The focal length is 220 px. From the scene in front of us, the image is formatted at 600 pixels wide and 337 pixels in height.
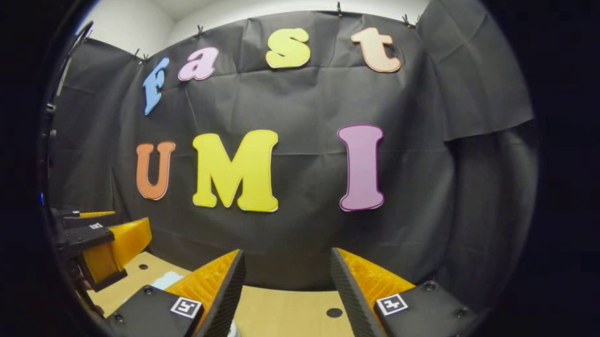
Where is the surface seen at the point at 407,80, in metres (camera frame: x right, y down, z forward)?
(0.435, -0.403, 0.718)

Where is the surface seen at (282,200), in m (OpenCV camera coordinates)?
(-0.059, 0.124, 0.729)

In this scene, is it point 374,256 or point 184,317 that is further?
point 374,256

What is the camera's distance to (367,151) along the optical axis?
71.1 cm

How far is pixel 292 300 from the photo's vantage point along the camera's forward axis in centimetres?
64.7

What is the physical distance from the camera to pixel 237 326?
0.469 meters

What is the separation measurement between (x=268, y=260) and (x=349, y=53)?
3.232 ft

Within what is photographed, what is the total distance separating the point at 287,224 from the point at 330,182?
221 millimetres

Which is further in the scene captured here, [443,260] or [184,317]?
[443,260]

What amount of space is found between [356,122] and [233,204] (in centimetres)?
55.4

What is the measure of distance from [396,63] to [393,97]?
0.208 metres

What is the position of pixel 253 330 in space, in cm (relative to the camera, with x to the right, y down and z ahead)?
(-12.8, 55.1, 45.4)

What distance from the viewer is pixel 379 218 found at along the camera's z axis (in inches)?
27.55

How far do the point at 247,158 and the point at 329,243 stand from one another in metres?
0.448

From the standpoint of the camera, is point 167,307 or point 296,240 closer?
point 167,307

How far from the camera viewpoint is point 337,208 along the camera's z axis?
710 millimetres

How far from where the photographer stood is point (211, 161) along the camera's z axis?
0.761m

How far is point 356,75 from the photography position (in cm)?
74.4

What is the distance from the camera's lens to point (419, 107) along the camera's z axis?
2.379 ft

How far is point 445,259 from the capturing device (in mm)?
701

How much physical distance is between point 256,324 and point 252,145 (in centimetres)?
69.7
